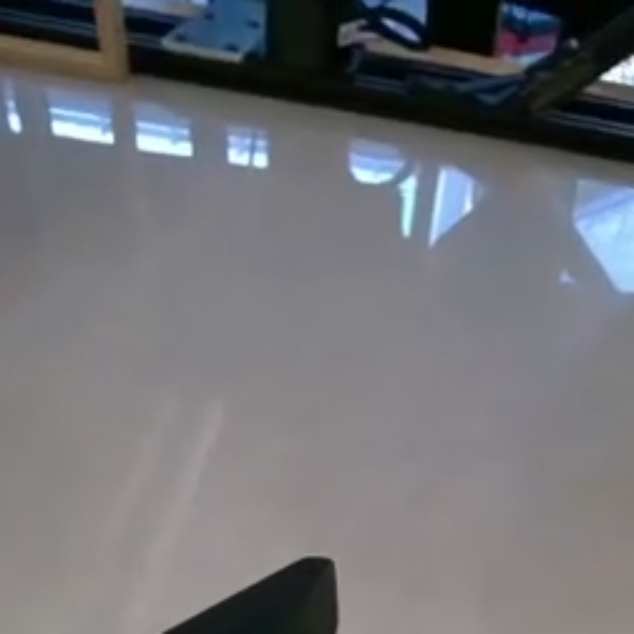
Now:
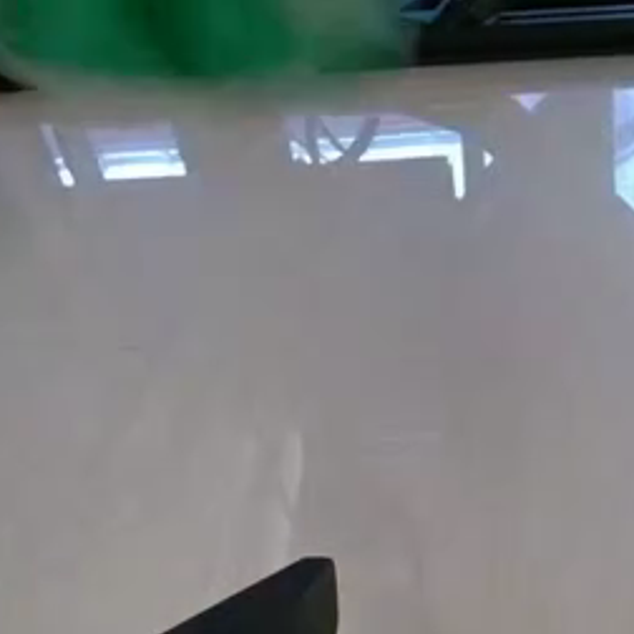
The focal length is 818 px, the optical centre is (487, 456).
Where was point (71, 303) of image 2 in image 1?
[222, 258]
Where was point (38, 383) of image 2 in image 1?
[207, 311]
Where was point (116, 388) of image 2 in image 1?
[267, 327]
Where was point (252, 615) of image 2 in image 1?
on the gripper
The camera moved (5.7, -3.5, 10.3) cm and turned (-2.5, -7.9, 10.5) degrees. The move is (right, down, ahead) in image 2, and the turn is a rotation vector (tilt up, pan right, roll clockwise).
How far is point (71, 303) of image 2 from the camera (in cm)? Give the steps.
Match in image 1: (222, 258)
Lens distortion: small
Without the rotation = (222, 258) rotated by (2.5, 7.9, -10.5) degrees = (306, 268)
Shift in x = 306 - 71 = 235 px
Pixels from centre = 306 - 487 = -181 px
Depth = (focal length × move right - pixels from centre × move ahead) / shift = (818 × 5.7 - (-181) × 10.3) / 235 = (4662.6 - (-1864.3)) / 235 = 6526.9 / 235 = 27.8 cm
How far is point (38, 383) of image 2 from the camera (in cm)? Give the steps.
Match in image 1: (207, 311)
Lens distortion: small
Without the rotation = (207, 311) rotated by (2.5, 7.9, -10.5) degrees = (302, 322)
Shift in x = 302 - 38 = 264 px
Pixels from centre = 302 - 487 = -185 px
Depth = (focal length × move right - pixels from centre × move ahead) / shift = (818 × 5.7 - (-185) × 10.3) / 264 = (4662.6 - (-1905.5)) / 264 = 6568.1 / 264 = 24.9 cm
